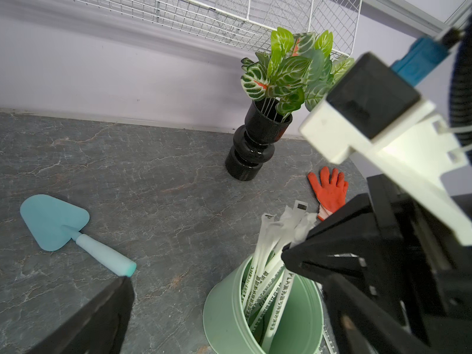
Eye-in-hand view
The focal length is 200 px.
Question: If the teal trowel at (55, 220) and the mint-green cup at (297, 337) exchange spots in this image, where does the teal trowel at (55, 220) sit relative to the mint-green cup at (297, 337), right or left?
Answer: right

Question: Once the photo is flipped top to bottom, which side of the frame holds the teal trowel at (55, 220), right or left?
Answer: left

